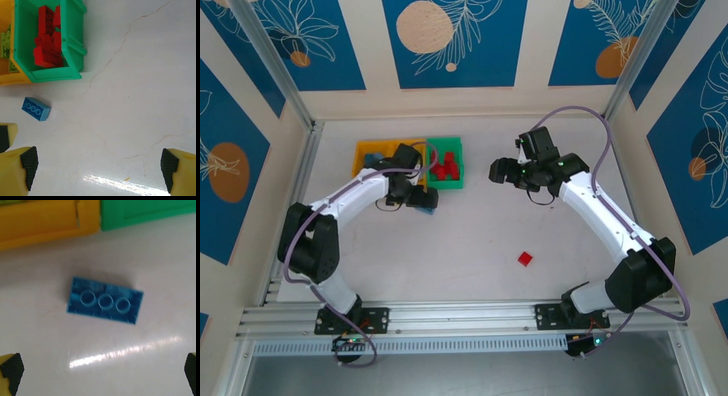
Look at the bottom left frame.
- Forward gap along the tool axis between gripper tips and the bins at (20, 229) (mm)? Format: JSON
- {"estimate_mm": 50}
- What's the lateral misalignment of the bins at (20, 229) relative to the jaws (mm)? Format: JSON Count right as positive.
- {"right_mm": -56}
